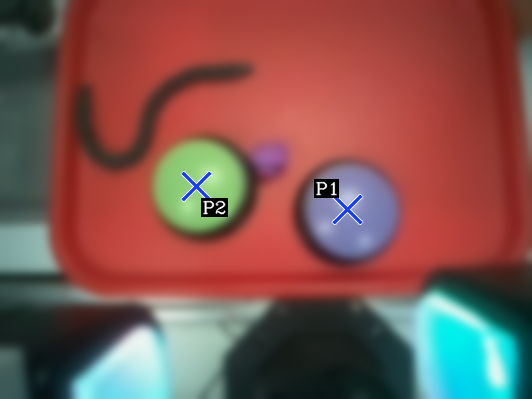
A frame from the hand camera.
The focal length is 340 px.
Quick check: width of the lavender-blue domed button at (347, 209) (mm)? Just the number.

80

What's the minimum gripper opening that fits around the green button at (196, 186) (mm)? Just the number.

73

